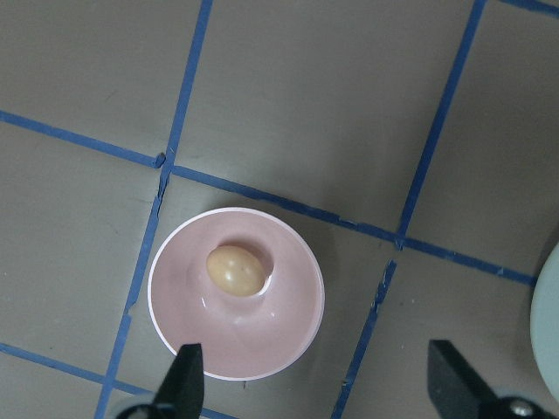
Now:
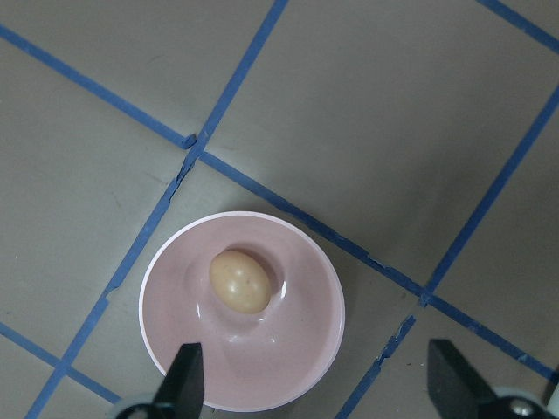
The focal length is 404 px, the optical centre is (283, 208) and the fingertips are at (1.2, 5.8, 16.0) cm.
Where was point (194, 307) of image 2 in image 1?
[201, 302]
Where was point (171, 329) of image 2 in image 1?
[186, 326]
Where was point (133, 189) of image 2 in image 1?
[124, 215]
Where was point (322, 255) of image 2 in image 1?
[293, 231]
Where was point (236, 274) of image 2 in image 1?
[230, 264]
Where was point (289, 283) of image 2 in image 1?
[277, 260]
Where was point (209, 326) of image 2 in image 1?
[219, 315]
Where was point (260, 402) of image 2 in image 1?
[273, 367]
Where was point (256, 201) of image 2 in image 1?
[230, 196]
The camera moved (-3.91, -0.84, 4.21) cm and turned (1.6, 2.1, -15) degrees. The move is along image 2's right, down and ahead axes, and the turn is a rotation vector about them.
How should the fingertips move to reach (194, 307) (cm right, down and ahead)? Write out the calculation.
In image 1: (201, 302)
Lens distortion: small
Corrected for the turn = (201, 302) rotated by (-1.6, -2.1, 15) degrees = (162, 288)
Parallax in x = 162 - 194 = -32 px
Pixels from centre = 162 - 283 = -121 px
Depth = (focal length * move right - pixels from centre * move ahead) / parallax = (404 * (-3.91) - (-121) * 4.21) / (-32) = (-1579.64 - (-509.41)) / (-32) = -1070.23 / (-32) = 33.4 cm
Right of the camera = (x - centre x) * depth / focal length = (194 - 283) * 33.4 / 404 = -7.4 cm
Down from the camera = (y - centre y) * depth / focal length = (307 - 208) * 33.4 / 404 = 8.2 cm
Offset = (right, down, depth) - fingertips = (-7.4, 8.2, 33.4) - (1.2, 5.8, 16.0) = (-8.6, 2.4, 17.4) cm
If I closed now, would that point be between the fingertips? no
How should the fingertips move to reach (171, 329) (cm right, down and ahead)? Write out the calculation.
In image 1: (186, 326)
Lens distortion: small
Corrected for the turn = (186, 326) rotated by (-1.6, -2.1, 15) degrees = (140, 308)
Parallax in x = 140 - 171 = -31 px
Pixels from centre = 140 - 283 = -143 px
Depth = (focal length * move right - pixels from centre * move ahead) / parallax = (404 * (-3.91) - (-143) * 4.21) / (-31) = (-1579.64 - (-602.03)) / (-31) = -977.61 / (-31) = 31.5 cm
Right of the camera = (x - centre x) * depth / focal length = (171 - 283) * 31.5 / 404 = -8.7 cm
Down from the camera = (y - centre y) * depth / focal length = (329 - 208) * 31.5 / 404 = 9.4 cm
Offset = (right, down, depth) - fingertips = (-8.7, 9.4, 31.5) - (1.2, 5.8, 16.0) = (-9.9, 3.6, 15.5) cm
If I closed now, would that point be between the fingertips? no
